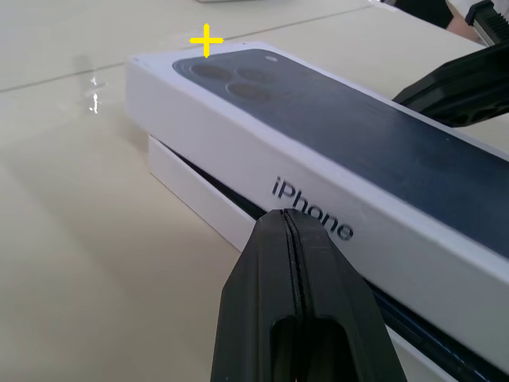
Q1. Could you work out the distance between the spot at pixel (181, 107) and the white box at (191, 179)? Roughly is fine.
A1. 0.03 m

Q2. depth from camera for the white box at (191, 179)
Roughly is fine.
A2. 0.13 m

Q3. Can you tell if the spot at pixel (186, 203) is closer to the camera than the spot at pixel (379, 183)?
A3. no

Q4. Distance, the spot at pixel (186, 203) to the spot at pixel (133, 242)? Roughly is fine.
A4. 0.03 m

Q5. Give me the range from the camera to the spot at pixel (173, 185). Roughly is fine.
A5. 0.13 m

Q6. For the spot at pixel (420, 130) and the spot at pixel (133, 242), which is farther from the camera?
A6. the spot at pixel (420, 130)

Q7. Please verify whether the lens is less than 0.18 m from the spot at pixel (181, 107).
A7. yes

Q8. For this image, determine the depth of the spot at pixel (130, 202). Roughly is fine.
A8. 0.13 m

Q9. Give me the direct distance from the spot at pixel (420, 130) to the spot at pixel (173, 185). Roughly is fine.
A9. 0.11 m

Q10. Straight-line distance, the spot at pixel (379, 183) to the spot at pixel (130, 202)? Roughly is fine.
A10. 0.09 m

